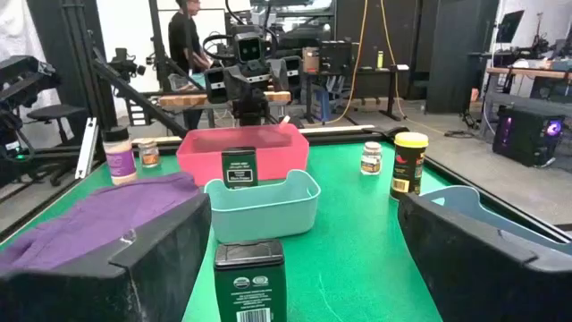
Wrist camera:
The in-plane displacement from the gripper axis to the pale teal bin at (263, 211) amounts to 4 cm to the left and 13 cm down.
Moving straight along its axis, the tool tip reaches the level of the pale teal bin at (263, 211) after 22 cm.
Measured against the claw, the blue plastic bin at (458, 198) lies right.
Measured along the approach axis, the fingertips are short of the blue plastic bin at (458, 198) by 25 cm.
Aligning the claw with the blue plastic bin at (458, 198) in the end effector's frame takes 22 cm to the right and 13 cm down.
